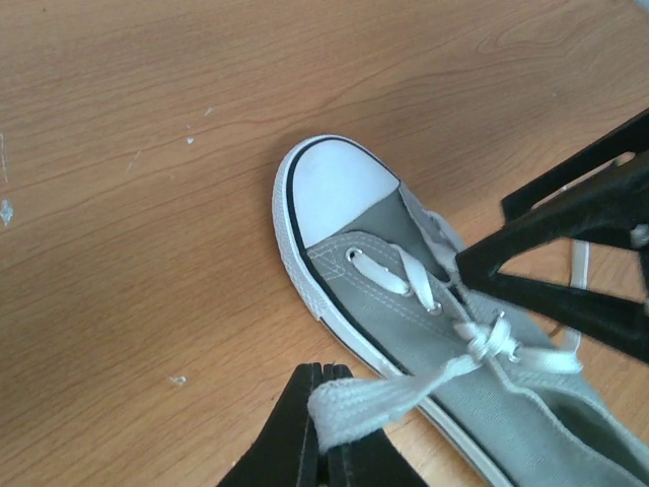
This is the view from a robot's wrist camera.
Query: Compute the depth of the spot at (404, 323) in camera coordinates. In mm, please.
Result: 206 mm
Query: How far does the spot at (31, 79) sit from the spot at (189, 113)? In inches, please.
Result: 3.4 in
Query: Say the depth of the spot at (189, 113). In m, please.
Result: 0.244 m
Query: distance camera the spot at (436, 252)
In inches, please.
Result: 7.9 in
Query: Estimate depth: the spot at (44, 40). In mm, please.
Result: 231 mm
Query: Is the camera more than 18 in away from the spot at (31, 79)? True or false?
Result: False
